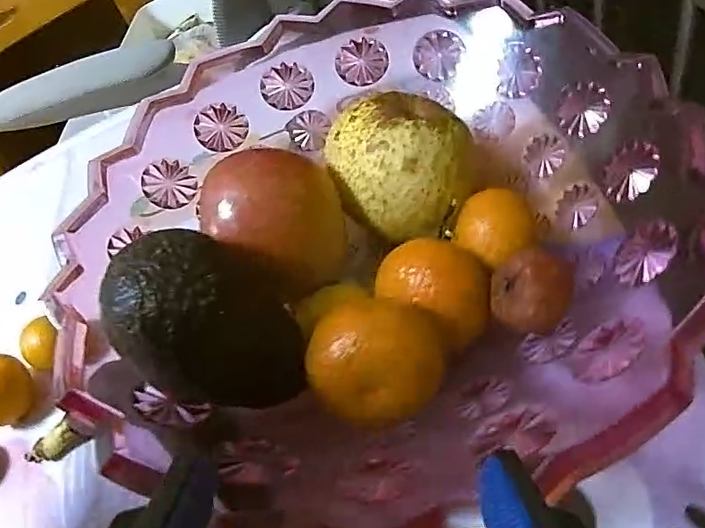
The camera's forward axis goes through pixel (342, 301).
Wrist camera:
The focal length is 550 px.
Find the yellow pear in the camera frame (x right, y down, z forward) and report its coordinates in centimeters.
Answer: 2.2, -5.9, 20.8
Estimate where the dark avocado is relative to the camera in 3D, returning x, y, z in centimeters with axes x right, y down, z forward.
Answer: -4.5, 0.1, 16.8
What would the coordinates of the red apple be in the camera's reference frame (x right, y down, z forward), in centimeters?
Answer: -2.7, -4.0, 20.2
